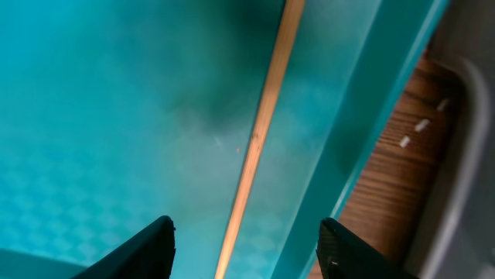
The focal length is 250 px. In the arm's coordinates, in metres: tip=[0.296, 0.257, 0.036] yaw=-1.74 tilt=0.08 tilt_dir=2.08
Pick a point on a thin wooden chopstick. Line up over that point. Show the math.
Thin wooden chopstick: at (237, 210)
Going straight down, the gripper lands at: (250, 170)
Error right in the image ≈ -0.007 m
Error up in the image ≈ -0.028 m
Image right, in the arm's axes = (cos(yaw), sin(yaw)) = (cos(-1.74), sin(-1.74)) = (-0.168, -0.986)
Image up, in the arm's axes = (-sin(yaw), cos(yaw)) = (0.986, -0.168)
Move = error right × image right + error up × image up = -0.007 × (-0.168, -0.986) + (-0.028) × (0.986, -0.168) = (-0.026, 0.012) m
New position = tip + move = (0.296, 0.257) + (-0.026, 0.012) = (0.270, 0.269) m
Length of the move = √((-0.026)² + 0.012²) = 0.029 m
Lined up to begin with (within 0.02 m)? 0.029 ≥ 0.02, so no
